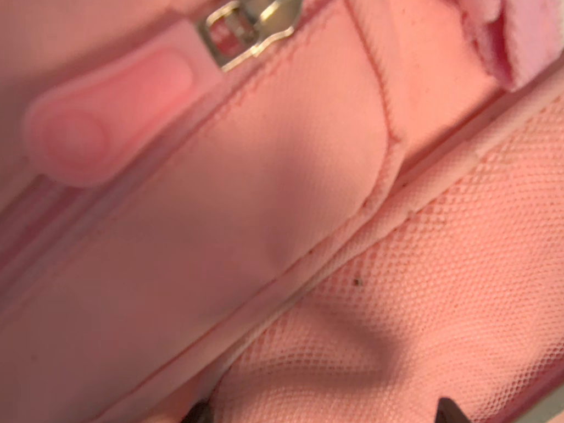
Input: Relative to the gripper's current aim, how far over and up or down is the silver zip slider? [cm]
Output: For the TCP to aim directly at the silver zip slider, the required in-plane correction is 1.1 cm left and 8.4 cm up.
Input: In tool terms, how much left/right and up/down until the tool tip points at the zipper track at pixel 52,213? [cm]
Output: To point right at the zipper track at pixel 52,213, I need to shift 4.8 cm left and 5.4 cm up.
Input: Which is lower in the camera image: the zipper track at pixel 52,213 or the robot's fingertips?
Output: The robot's fingertips are lower in the camera image.
